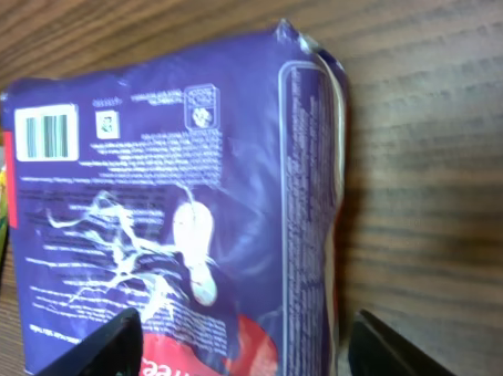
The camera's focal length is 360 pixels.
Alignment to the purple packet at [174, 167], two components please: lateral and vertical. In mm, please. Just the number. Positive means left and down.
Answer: 21, -33
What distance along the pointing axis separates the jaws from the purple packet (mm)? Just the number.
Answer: 33
